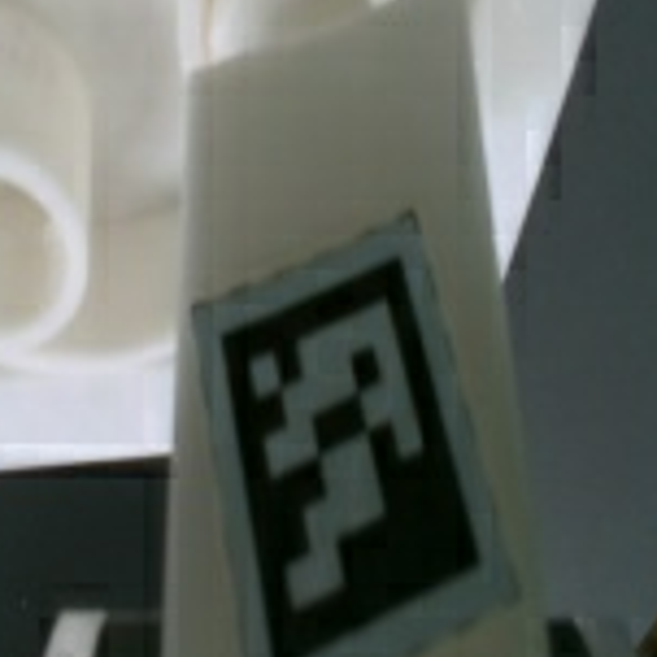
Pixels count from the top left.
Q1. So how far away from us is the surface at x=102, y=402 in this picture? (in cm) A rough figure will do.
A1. 14

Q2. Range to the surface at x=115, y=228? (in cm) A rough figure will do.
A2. 15

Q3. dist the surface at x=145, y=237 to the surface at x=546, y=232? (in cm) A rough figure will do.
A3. 11

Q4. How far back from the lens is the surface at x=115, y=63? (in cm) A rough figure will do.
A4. 13

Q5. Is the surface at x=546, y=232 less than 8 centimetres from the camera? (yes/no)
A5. no

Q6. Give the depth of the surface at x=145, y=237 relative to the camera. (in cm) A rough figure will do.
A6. 15

